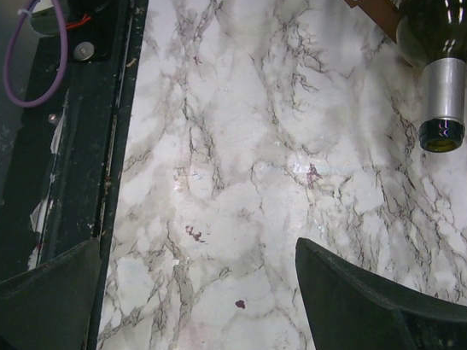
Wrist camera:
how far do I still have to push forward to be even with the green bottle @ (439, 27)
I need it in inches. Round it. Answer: 8 inches
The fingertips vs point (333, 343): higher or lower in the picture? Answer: Higher
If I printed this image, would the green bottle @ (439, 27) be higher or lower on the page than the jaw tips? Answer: Higher
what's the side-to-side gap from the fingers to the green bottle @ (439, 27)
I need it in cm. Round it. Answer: Right 19 centimeters
